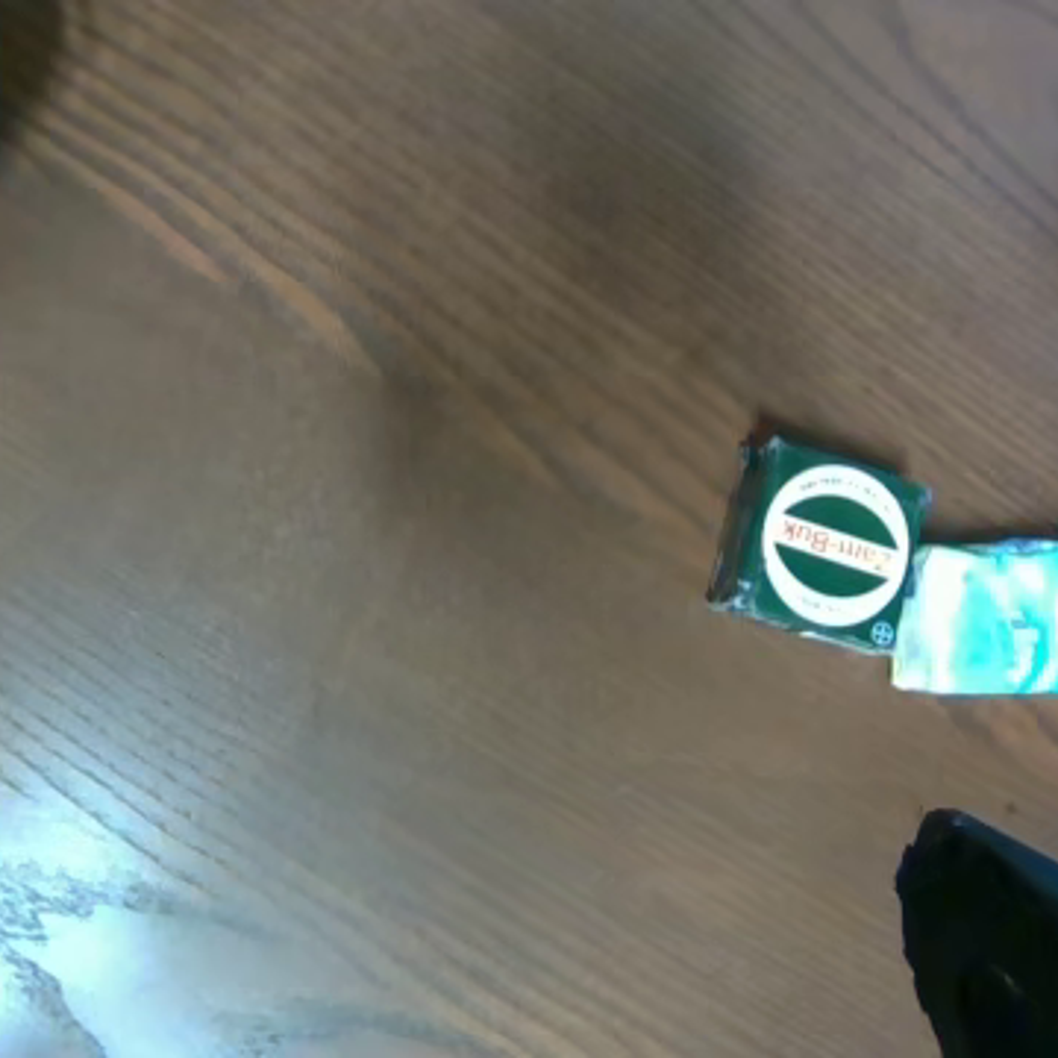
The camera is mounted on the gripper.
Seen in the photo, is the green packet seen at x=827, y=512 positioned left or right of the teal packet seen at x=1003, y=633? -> Left.
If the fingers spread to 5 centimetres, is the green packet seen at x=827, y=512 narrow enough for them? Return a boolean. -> False
